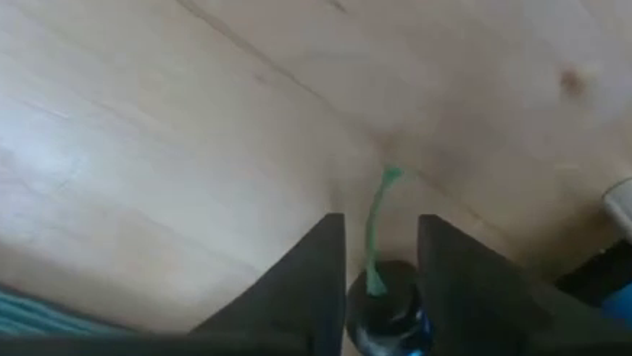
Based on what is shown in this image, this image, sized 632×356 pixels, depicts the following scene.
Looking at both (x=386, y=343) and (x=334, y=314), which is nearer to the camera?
(x=334, y=314)

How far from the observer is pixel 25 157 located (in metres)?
0.100

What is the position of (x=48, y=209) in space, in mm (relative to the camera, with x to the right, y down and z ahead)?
(-60, 7, 109)

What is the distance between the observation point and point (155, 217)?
113mm

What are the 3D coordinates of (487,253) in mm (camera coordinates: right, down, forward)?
(29, 13, 79)

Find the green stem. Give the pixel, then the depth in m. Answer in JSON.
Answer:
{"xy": [373, 227], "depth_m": 0.115}

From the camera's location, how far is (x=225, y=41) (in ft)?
0.284

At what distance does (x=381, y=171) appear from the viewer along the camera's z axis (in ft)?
0.352

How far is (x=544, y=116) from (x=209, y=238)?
8.3 centimetres

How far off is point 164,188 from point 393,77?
0.056m

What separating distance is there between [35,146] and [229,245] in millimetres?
47

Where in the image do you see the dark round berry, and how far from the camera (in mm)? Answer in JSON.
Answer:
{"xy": [389, 326], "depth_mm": 112}

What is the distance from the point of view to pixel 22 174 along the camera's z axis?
103 mm

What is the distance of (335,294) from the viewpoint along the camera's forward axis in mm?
69

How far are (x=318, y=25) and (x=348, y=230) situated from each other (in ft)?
0.173

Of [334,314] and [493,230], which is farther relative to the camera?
[493,230]

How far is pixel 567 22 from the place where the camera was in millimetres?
87

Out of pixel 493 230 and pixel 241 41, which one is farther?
pixel 493 230

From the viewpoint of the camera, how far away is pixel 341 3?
83 millimetres
